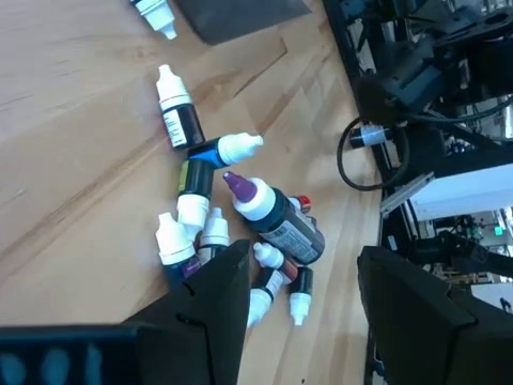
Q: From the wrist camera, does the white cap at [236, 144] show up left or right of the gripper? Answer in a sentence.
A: For alignment with the white cap at [236, 144], the direction of travel is left.
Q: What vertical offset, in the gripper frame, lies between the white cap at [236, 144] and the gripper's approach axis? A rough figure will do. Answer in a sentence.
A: Viewed through the wrist-mounted camera, the white cap at [236, 144] is displaced vertically from the gripper's boresight by 2 cm up.
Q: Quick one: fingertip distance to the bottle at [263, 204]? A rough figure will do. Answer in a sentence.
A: Right now, the bottle at [263, 204] is 9 cm from the gripper tips.
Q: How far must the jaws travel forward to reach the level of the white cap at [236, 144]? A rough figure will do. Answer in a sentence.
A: Projected onto the approach axis, the distance from the fingertips to the white cap at [236, 144] comes to 7 cm.
